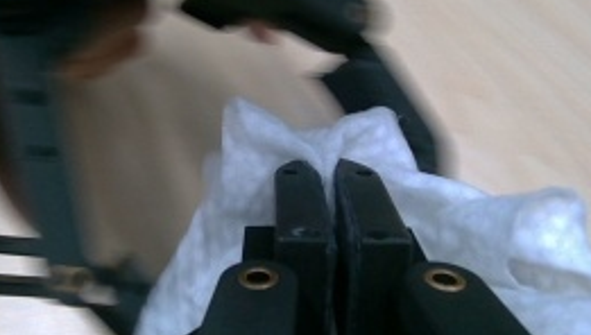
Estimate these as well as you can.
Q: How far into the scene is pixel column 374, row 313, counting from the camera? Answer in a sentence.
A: That's 70mm.
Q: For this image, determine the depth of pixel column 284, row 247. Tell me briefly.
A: Maybe 69mm.
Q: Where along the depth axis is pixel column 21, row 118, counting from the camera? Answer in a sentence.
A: The camera is 89mm from pixel column 21, row 118.
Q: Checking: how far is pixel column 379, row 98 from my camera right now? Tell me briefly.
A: Looks like 126mm.
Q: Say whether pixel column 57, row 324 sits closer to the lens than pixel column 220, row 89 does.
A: yes
